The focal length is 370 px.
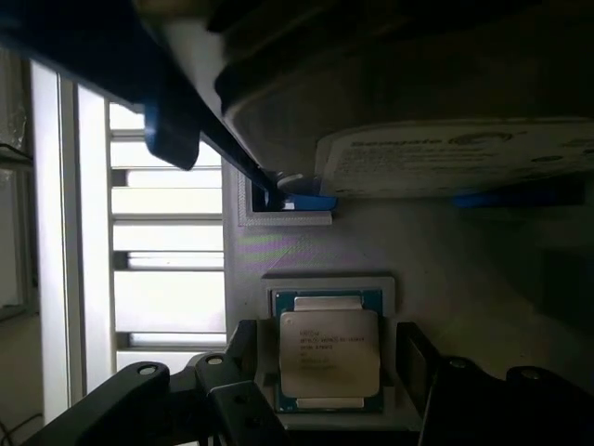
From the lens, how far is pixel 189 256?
0.176 m

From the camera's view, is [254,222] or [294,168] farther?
[254,222]

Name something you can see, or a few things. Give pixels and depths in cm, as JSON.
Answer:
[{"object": "cpu", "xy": [329, 353], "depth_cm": 15.4}]

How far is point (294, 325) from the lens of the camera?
15.5 cm

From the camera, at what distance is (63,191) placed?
6.91 inches

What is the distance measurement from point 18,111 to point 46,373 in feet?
3.269

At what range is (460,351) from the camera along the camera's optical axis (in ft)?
0.543

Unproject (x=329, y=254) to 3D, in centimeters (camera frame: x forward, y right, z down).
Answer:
(16.5, 1.5, 1.2)

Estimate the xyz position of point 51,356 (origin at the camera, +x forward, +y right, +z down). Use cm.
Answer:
(17.8, -12.1, 6.4)

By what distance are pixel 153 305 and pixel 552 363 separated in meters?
0.188

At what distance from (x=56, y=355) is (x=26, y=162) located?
313 millimetres

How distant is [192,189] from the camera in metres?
0.174

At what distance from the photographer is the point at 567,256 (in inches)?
6.17

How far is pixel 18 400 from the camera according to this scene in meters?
1.061

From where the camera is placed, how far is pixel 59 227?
0.576 ft

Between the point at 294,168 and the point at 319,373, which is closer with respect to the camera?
the point at 294,168

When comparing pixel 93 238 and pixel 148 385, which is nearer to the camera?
pixel 148 385
